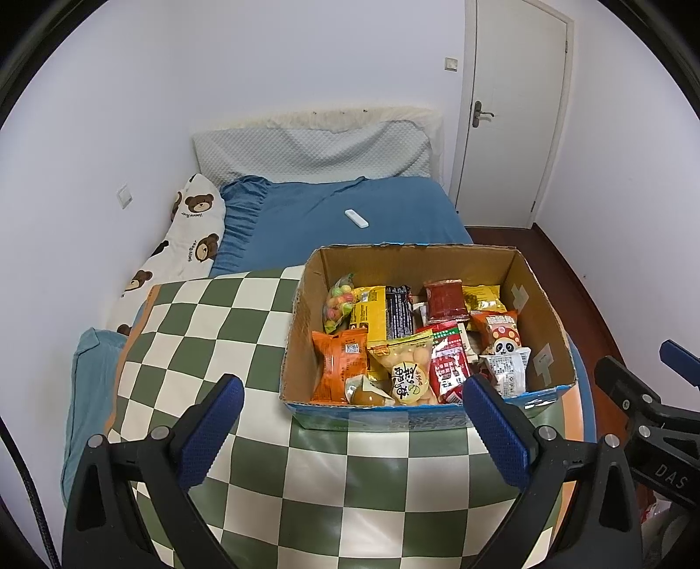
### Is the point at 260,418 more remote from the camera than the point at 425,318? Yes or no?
no

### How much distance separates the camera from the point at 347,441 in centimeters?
30.7 cm

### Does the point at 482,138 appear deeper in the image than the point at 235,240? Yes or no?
yes

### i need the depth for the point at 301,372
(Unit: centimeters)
31.3 cm

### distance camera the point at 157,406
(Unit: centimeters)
32.1 cm

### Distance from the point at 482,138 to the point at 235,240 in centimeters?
161.8 cm

